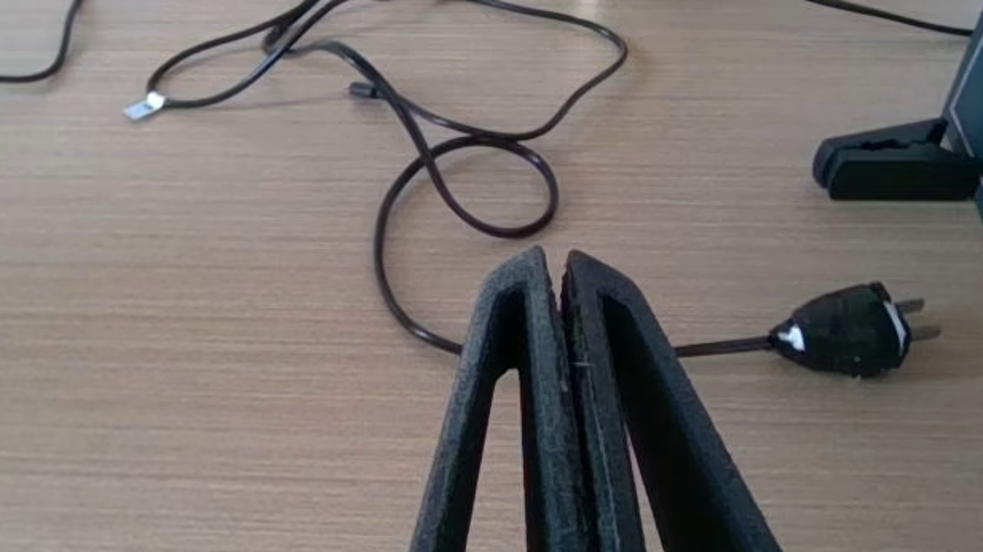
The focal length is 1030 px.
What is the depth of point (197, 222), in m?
0.408
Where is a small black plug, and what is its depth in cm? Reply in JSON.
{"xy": [844, 335], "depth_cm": 33.4}
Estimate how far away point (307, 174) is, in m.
0.425
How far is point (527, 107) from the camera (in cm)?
45.4
